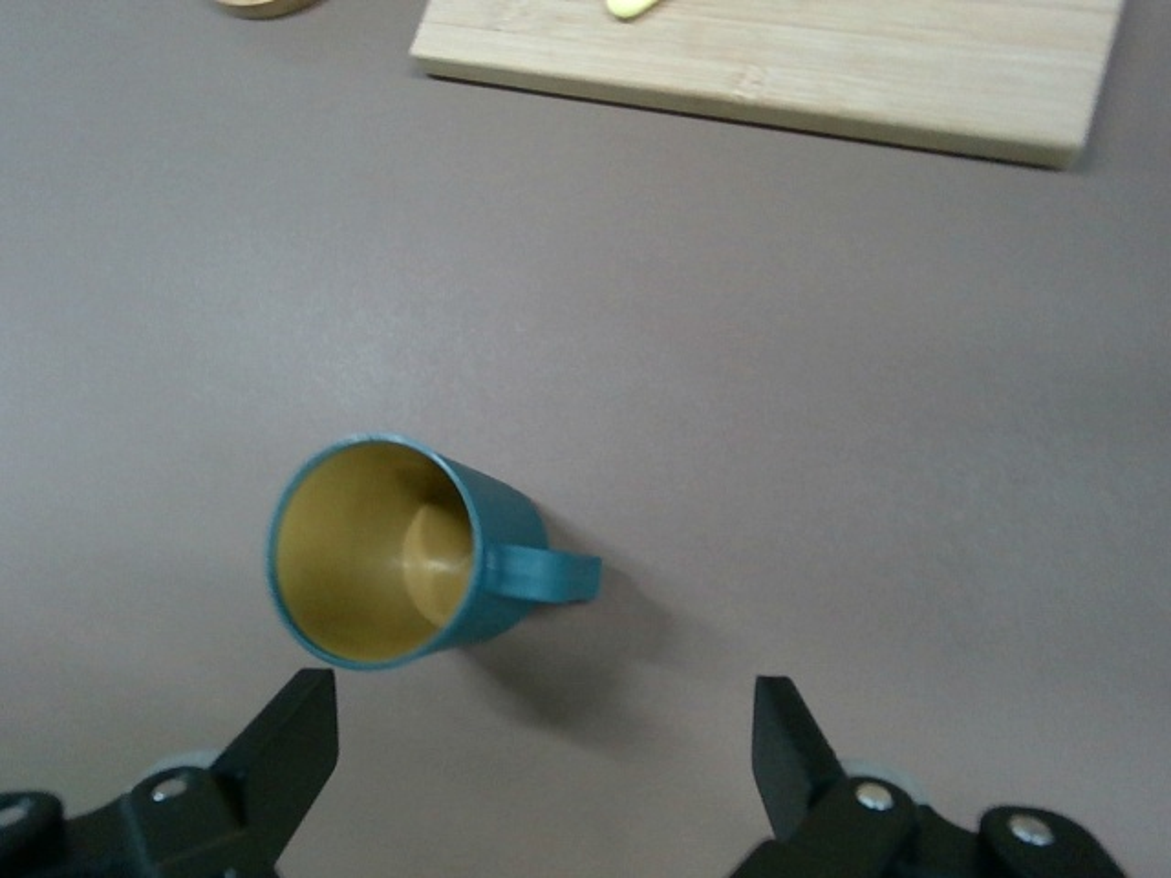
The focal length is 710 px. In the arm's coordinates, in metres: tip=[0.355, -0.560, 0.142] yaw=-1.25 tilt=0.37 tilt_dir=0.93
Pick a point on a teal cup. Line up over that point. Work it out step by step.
Teal cup: at (408, 556)
Spot straight below the gripper: (646, 661)
Offset right in the picture ~ -0.107 m
Offset up in the picture ~ 0.047 m
Picture right, in the arm's axes = (cos(yaw), sin(yaw)) = (cos(-1.25), sin(-1.25)) = (0.315, -0.949)
Picture up, in the arm's axes = (-sin(yaw), cos(yaw)) = (0.949, 0.315)
Move = offset right * picture right + offset up * picture up = -0.107 * (0.315, -0.949) + 0.047 * (0.949, 0.315) = (0.011, 0.116) m
New position = tip + move = (0.355, -0.560) + (0.011, 0.116) = (0.366, -0.444) m
Distance to move = sqrt(0.011**2 + 0.116**2) = 0.117 m
Lined up to begin with (within 0.02 m)? 0.117 >= 0.02, so no
